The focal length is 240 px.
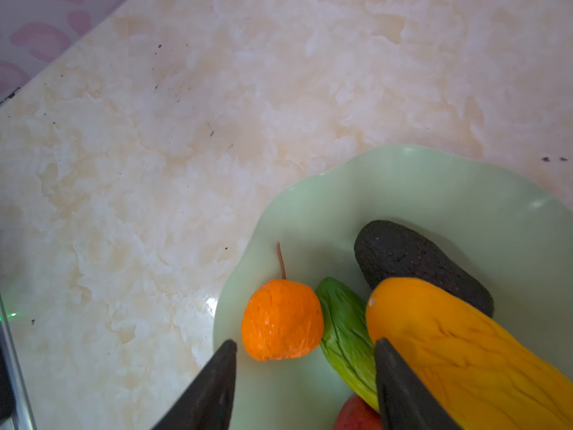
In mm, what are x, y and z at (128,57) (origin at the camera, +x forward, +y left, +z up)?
(305, 187, 177)

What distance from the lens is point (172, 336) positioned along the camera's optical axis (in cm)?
22.6

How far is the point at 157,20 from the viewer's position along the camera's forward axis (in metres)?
0.305

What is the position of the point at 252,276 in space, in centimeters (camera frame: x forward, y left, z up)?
(15.7, 2.1, -3.7)

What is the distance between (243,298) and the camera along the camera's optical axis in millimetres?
161

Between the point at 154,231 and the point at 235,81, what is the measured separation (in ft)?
0.547

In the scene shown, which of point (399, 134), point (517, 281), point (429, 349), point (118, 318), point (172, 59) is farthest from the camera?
point (172, 59)

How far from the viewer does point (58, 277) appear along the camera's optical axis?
26.9cm

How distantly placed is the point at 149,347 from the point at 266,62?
0.284 meters

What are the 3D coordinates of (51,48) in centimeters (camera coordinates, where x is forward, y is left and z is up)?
(39.6, 35.5, 23.8)

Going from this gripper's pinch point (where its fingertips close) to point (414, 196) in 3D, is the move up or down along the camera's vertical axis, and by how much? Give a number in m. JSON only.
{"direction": "up", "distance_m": 0.062}

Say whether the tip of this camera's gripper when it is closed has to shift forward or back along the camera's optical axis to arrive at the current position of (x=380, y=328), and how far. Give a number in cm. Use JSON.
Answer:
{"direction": "forward", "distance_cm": 2.3}

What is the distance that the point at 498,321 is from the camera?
0.155 m

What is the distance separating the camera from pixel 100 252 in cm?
26.2

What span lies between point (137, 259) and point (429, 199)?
0.265 metres

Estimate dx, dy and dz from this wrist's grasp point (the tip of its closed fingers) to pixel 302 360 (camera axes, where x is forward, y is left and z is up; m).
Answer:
(0.089, -0.007, -0.053)

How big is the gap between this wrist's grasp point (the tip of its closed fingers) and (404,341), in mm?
50

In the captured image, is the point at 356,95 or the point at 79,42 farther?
the point at 79,42

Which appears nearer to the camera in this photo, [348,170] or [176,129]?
[348,170]

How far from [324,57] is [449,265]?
21.1 centimetres

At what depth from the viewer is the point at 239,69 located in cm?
26.3

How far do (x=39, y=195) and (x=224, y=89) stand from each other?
241mm

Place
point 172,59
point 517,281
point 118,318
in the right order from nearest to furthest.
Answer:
1. point 517,281
2. point 118,318
3. point 172,59

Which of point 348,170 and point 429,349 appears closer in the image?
point 429,349

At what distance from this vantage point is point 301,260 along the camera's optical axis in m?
0.179

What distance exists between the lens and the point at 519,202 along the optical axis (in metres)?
0.125

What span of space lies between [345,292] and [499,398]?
0.087m
